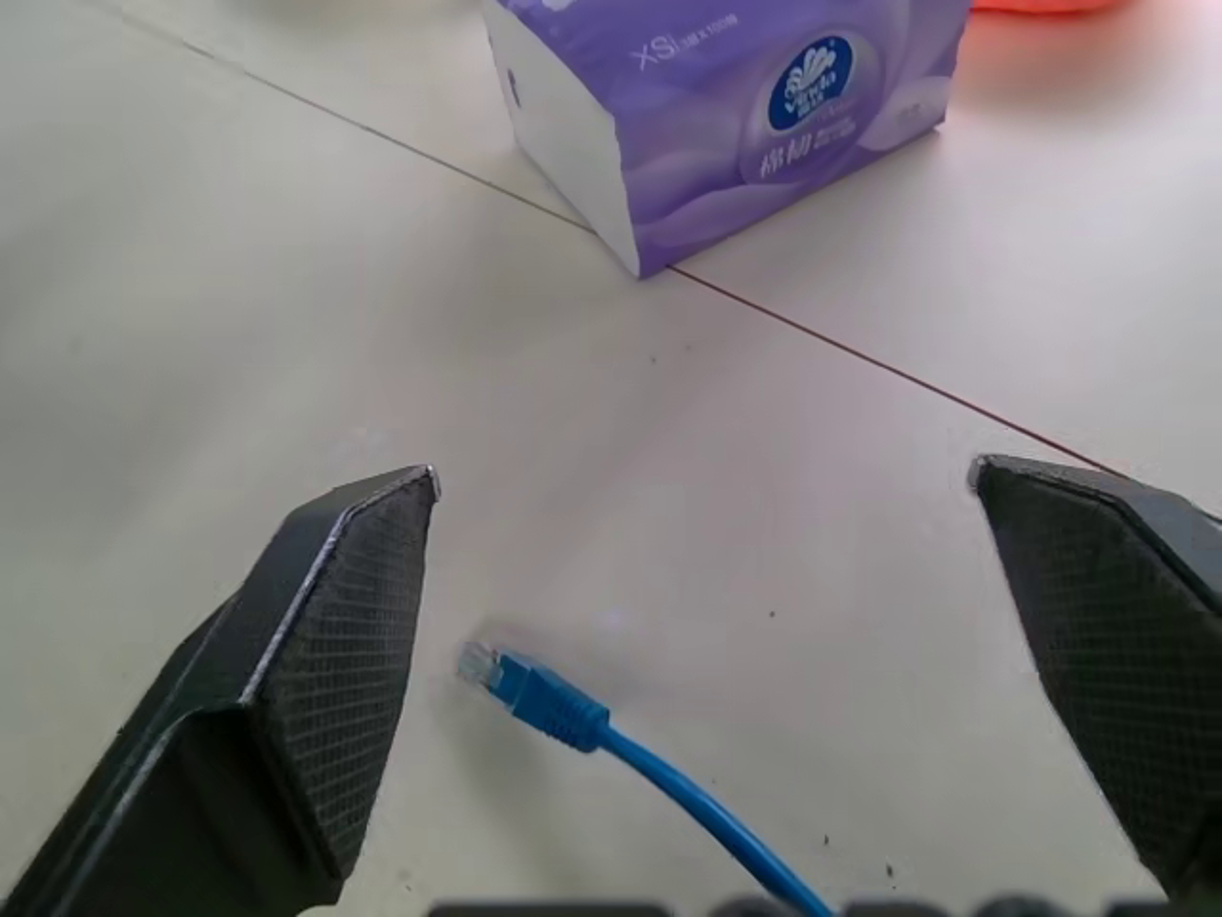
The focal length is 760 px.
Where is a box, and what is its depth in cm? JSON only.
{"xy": [680, 119], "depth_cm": 20.2}
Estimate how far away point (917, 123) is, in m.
0.253
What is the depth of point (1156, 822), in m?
0.067
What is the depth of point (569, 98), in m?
0.209
